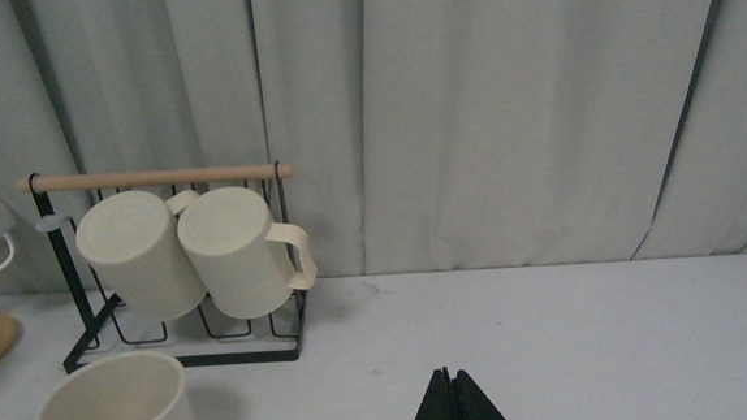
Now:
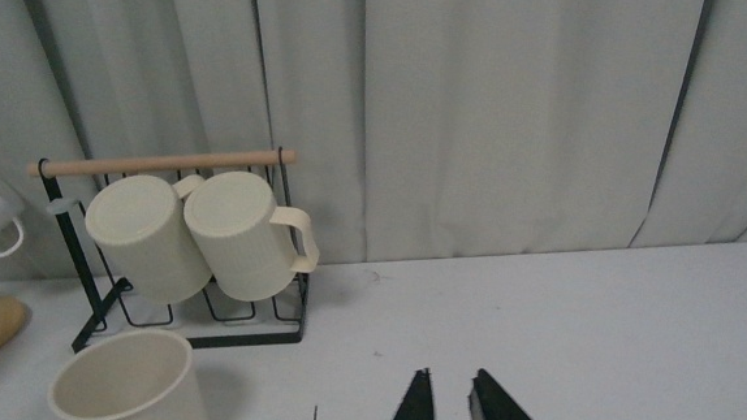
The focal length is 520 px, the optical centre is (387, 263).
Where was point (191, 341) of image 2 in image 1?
[185, 361]
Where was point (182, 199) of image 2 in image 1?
[176, 215]
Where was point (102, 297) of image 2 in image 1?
[94, 313]
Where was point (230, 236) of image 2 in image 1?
[225, 254]
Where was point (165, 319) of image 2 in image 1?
[160, 336]
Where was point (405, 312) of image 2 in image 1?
[405, 328]
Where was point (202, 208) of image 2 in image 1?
[196, 225]
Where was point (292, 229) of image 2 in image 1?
[288, 246]
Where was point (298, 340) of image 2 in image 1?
[295, 357]
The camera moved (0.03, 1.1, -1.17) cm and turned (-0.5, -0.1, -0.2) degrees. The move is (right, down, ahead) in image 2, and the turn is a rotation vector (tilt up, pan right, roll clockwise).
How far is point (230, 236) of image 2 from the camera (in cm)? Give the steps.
In image 1: (225, 254)
Lens distortion: small
Without the rotation = (225, 254) rotated by (0.5, 0.1, 0.2) degrees = (226, 249)
Parallax in y = 249 - 236 = 13 px
Pixels from centre = 249 - 263 = -14 px
Depth = (focal length * move down - pixels from centre * move ahead) / parallax = (520 * 1.1 - (-14) * (-1.17)) / 13 = (572 - 16.38) / 13 = 555.62 / 13 = 42.7 cm
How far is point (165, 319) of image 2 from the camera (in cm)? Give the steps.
In image 1: (160, 336)
Lens distortion: small
Without the rotation = (160, 336) rotated by (0.5, 0.1, 0.2) degrees = (161, 331)
Parallax in y = 331 - 319 = 12 px
Pixels from centre = 331 - 263 = 68 px
Depth = (focal length * move down - pixels from centre * move ahead) / parallax = (520 * 1.1 - 68 * (-1.17)) / 12 = (572 - (-79.56)) / 12 = 651.56 / 12 = 54.3 cm
